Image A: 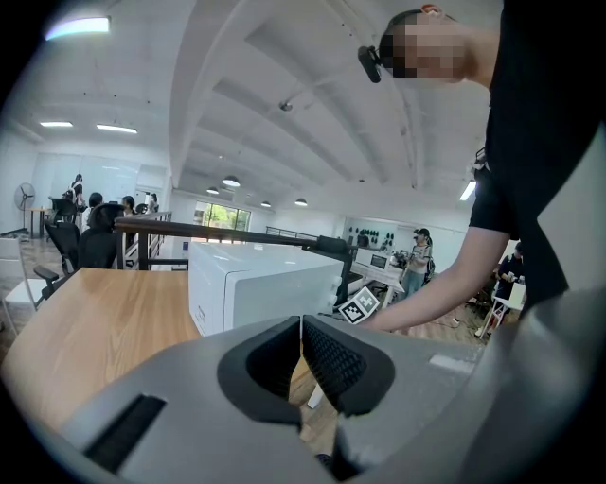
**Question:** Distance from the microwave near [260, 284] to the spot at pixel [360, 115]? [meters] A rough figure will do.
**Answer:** 3.4

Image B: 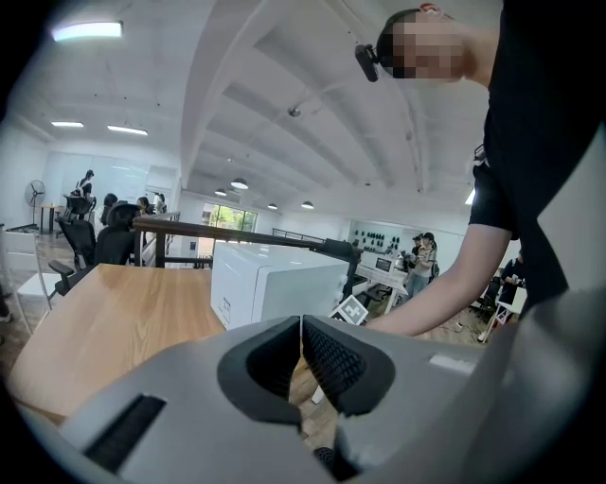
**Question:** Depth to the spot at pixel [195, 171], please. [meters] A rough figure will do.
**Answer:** 5.0

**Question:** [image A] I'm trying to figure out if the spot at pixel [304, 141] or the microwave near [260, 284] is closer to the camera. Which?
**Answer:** microwave near [260, 284]

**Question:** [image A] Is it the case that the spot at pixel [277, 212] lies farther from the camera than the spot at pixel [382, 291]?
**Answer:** Yep.

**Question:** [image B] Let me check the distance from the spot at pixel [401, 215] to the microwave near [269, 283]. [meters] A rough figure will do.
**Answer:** 5.4

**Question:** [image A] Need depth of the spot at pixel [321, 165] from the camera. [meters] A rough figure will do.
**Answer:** 4.4

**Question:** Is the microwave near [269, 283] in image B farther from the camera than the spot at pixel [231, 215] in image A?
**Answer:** Nope.

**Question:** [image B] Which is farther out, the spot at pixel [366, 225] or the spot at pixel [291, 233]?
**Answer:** spot at pixel [291, 233]

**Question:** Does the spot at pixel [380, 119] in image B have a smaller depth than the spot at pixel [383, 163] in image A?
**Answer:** Yep.

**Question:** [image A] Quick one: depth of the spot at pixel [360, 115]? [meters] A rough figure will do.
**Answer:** 2.1

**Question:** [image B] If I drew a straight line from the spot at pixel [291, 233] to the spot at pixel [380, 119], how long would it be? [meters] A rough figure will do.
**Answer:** 4.6

